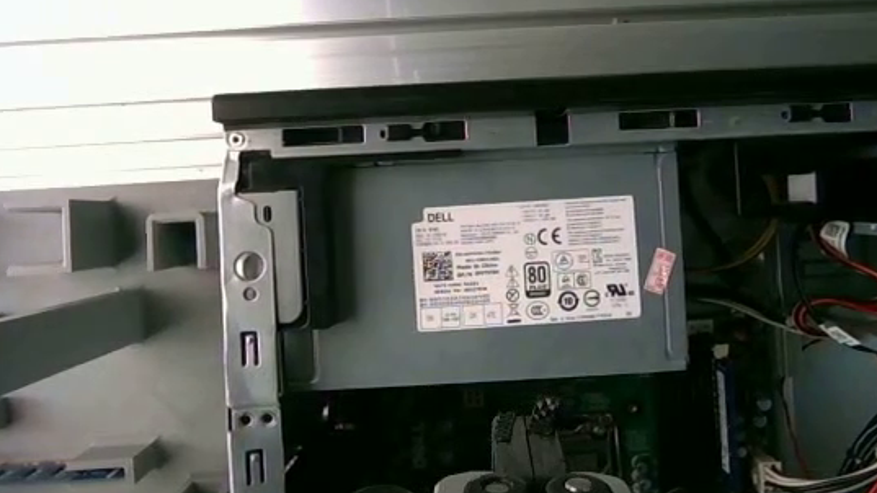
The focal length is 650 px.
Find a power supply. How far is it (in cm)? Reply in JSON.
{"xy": [502, 278], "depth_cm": 22.3}
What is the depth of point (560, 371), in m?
0.222
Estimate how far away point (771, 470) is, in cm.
34.0
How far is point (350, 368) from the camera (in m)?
0.221
